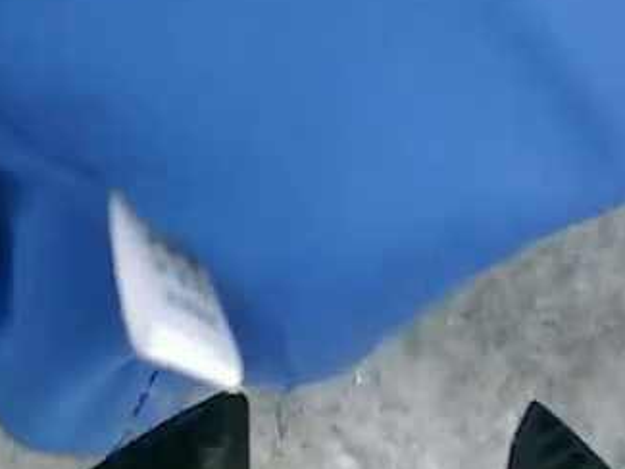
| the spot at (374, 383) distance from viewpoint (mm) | 170 |
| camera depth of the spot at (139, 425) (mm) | 173 |
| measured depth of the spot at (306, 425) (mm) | 174 |
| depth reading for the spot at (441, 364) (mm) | 169 |
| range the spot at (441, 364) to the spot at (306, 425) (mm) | 30 |
